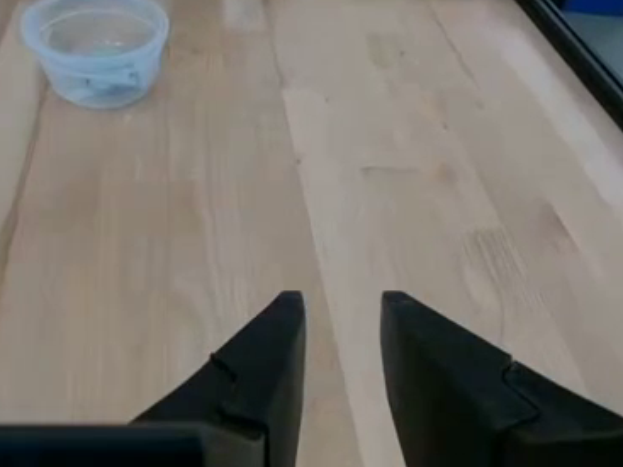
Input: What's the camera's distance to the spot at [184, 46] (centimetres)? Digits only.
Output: 48.3
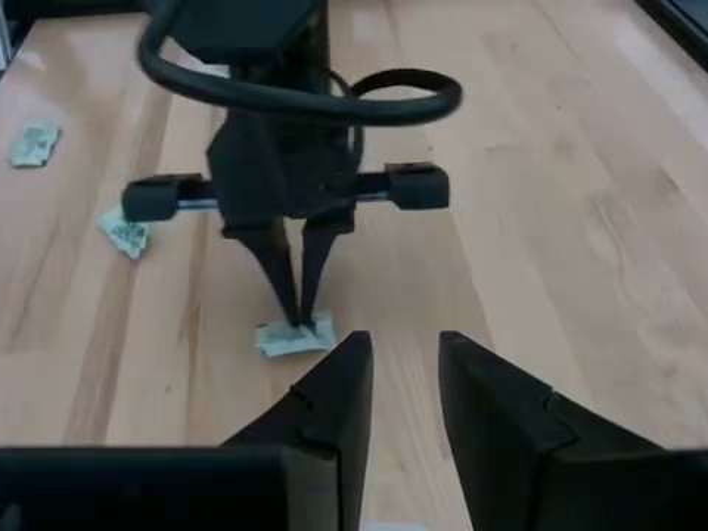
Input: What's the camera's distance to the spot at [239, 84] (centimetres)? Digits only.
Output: 16.5
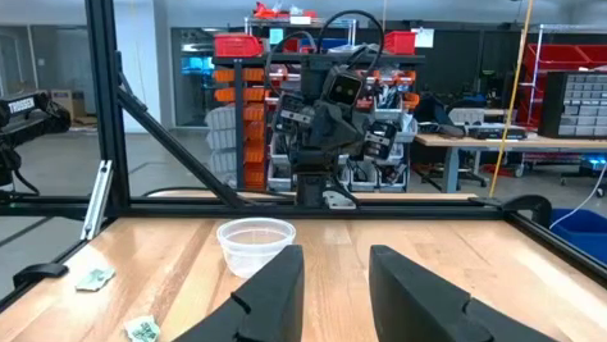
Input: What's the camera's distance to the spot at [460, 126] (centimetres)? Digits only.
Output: 254.2
